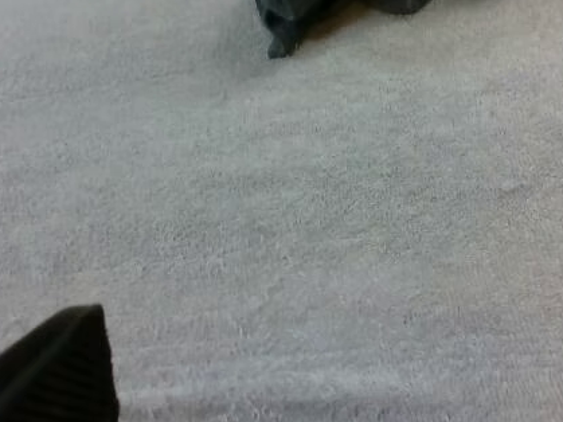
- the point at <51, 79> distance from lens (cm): 58.8
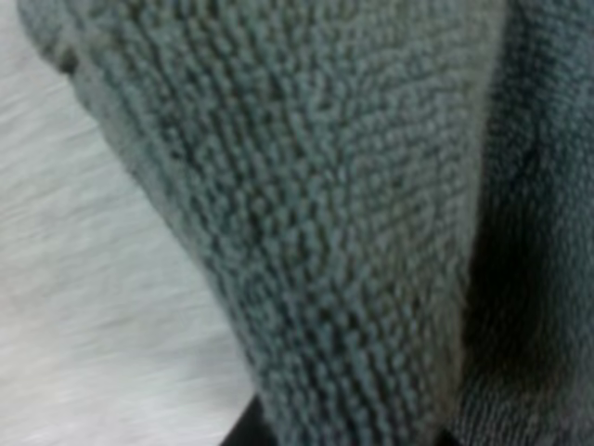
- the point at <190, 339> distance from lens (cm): 9.6
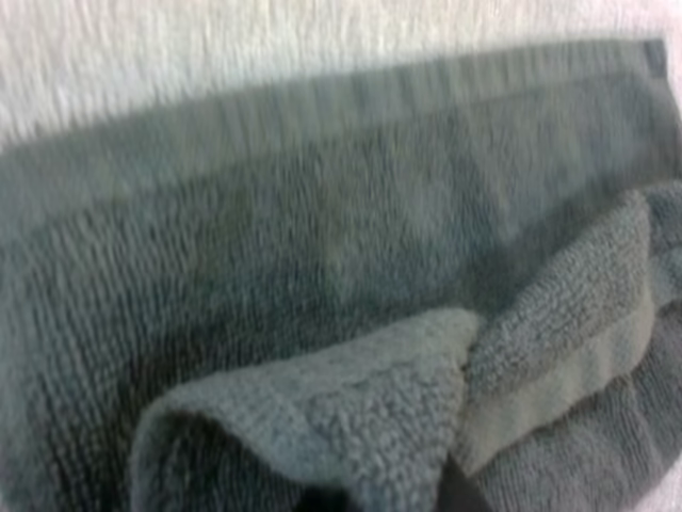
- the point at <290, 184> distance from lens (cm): 11.3
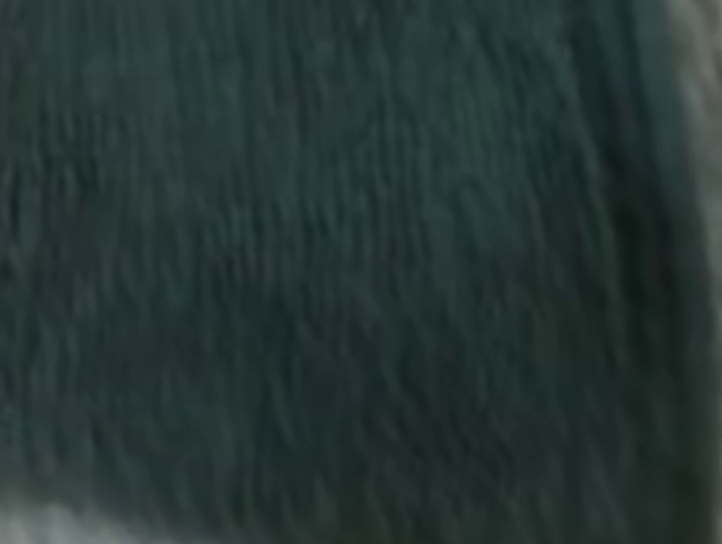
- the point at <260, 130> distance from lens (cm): 14.9
